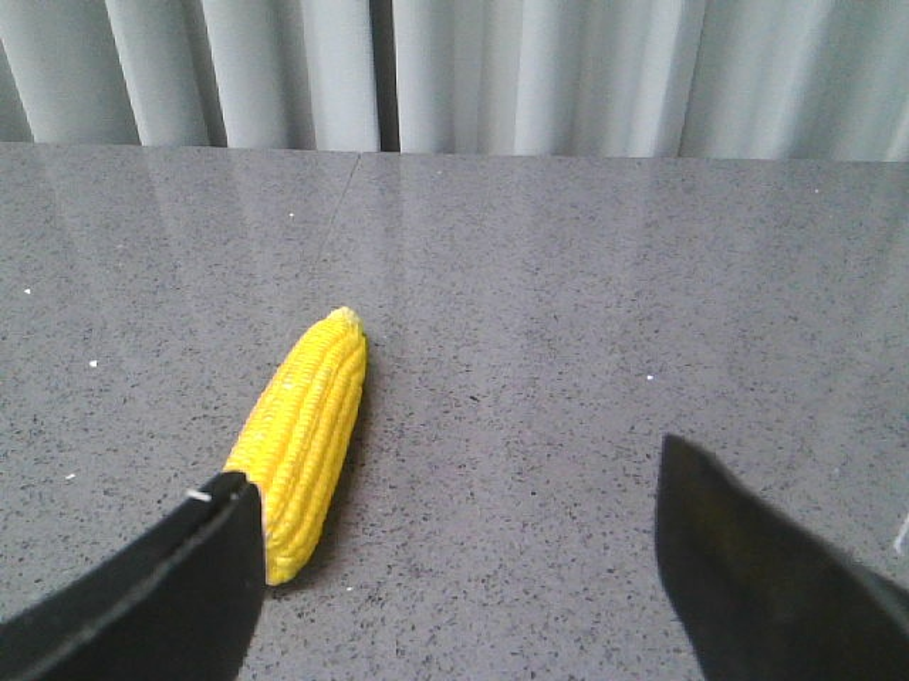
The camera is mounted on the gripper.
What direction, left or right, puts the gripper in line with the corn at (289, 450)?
Left.
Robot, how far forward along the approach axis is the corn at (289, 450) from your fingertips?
Around 6.7 inches.
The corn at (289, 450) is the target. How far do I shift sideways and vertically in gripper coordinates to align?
2.9 inches left, 3.5 inches down.
